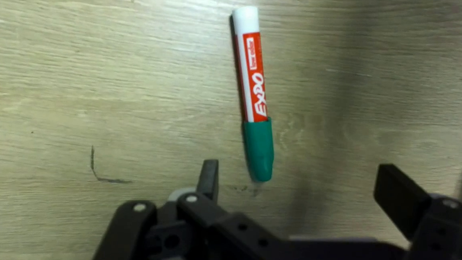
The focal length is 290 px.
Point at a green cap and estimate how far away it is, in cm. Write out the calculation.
Pixel: (257, 132)
Edge pixels: (246, 151), (273, 149)
Apparent size = sqrt((273 - 246)^2 + (151 - 149)^2) = 27 px
Real size ≈ 2.1 cm
Distance = focal length * real size / apparent size = 290 * 2.1 / 27 = 22.6 cm
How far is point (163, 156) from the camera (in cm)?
23.3
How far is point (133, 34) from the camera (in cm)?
20.8
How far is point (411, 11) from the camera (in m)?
0.240
